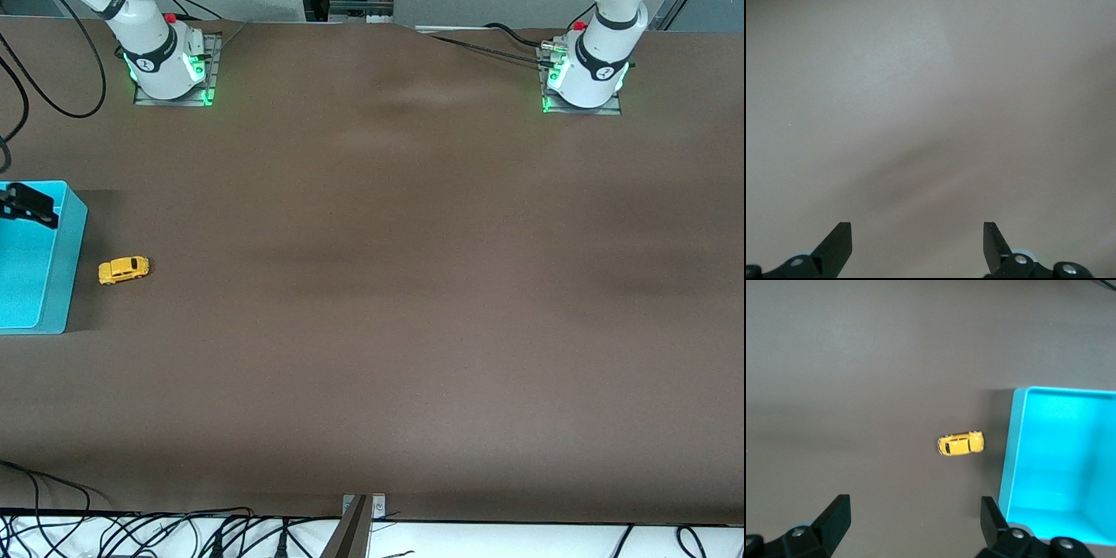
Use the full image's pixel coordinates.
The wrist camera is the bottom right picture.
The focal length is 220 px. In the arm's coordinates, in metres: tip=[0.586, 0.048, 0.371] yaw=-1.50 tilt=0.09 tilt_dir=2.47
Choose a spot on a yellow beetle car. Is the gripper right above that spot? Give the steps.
Yellow beetle car: pixel (961, 444)
Spot straight below the gripper: (936, 415)
Error right in the image ≈ 0.058 m
Error up in the image ≈ -0.060 m
Image right, in the arm's axes = (cos(yaw), sin(yaw)) = (cos(-1.50), sin(-1.50)) = (0.071, -0.997)
Image up, in the arm's axes = (-sin(yaw), cos(yaw)) = (0.997, 0.071)
Move = error right × image right + error up × image up = 0.058 × (0.071, -0.997) + (-0.060) × (0.997, 0.071) = (-0.056, -0.062) m
New position = tip + move = (0.586, 0.048) + (-0.056, -0.062) = (0.530, -0.014) m
Length of the move = √((-0.056)² + (-0.062)²) = 0.084 m
Lined up (within 0.02 m)? 0.084 ≥ 0.02, so no
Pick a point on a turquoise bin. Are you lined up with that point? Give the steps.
Turquoise bin: pixel (1012, 454)
Spot straight below the gripper: (936, 415)
Error right in the image ≈ 0.162 m
Error up in the image ≈ -0.068 m
Image right, in the arm's axes = (cos(yaw), sin(yaw)) = (cos(-1.50), sin(-1.50)) = (0.071, -0.997)
Image up, in the arm's axes = (-sin(yaw), cos(yaw)) = (0.997, 0.071)
Move = error right × image right + error up × image up = 0.162 × (0.071, -0.997) + (-0.068) × (0.997, 0.071) = (-0.056, -0.166) m
New position = tip + move = (0.586, 0.048) + (-0.056, -0.166) = (0.530, -0.118) m
Length of the move = √((-0.056)² + (-0.166)²) = 0.175 m
Lined up (within 0.02 m)? 0.175 ≥ 0.02, so no
